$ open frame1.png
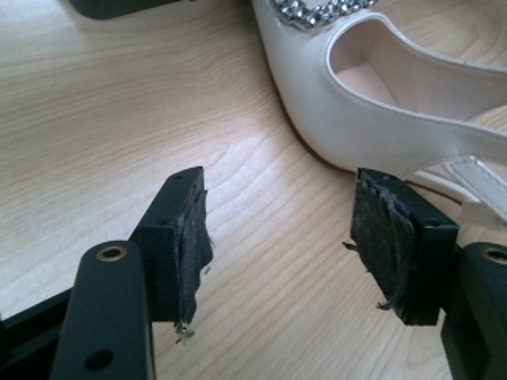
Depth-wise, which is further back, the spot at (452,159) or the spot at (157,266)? the spot at (452,159)
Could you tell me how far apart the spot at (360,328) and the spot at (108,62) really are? 17.5 cm
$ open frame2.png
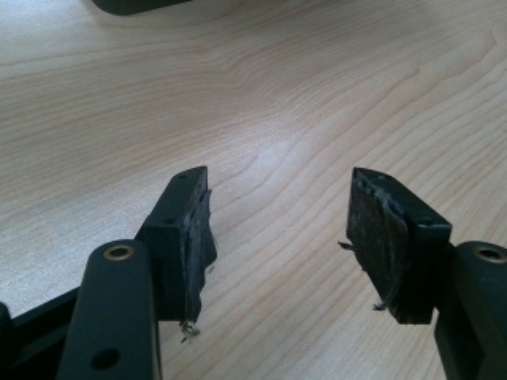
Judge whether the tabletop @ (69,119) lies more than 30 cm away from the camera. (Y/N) N
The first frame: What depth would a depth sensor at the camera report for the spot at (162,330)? 12.8 cm
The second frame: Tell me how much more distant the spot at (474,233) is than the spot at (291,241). 4.3 cm
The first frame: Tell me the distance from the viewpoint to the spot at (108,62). 16.9 cm
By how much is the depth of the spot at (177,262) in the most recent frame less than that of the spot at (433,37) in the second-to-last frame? 21.0 cm
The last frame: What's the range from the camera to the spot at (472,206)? 20.0 cm
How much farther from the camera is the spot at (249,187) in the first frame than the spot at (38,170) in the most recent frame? 4.3 cm
